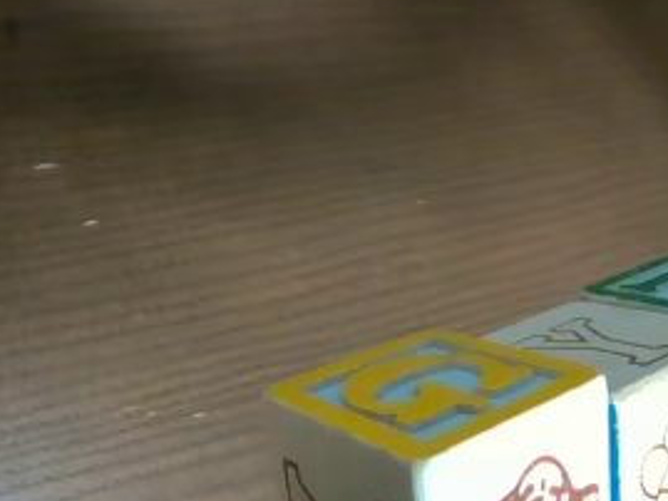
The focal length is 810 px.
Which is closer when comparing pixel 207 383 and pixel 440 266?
pixel 207 383

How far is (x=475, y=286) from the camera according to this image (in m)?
0.271

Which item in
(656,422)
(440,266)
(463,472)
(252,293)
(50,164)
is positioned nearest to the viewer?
(463,472)

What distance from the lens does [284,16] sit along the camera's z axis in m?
0.239

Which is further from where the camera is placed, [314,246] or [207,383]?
[314,246]

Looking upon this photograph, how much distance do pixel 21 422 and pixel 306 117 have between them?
0.117m

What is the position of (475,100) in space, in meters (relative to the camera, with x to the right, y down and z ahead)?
(0.047, -0.050, 0.278)

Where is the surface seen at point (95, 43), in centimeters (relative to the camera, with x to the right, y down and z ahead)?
(-6.2, -5.3, 20.7)

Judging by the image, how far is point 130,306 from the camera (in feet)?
0.673

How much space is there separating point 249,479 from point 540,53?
18.3 centimetres

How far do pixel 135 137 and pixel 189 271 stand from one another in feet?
0.125

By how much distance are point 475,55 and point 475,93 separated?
0.013 metres

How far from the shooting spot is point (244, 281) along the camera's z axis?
22.4 centimetres

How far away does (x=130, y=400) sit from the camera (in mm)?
203

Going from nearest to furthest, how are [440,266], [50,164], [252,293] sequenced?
1. [50,164]
2. [252,293]
3. [440,266]

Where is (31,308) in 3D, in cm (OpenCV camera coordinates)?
(-7.4, 1.4, 19.1)

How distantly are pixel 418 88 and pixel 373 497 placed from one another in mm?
200

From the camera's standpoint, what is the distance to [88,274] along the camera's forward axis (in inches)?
7.87

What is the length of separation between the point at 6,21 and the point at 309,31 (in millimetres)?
88

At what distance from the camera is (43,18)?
0.200 metres

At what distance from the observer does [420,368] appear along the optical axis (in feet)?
0.320

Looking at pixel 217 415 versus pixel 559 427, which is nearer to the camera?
pixel 559 427

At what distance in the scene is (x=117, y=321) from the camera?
20.3 cm
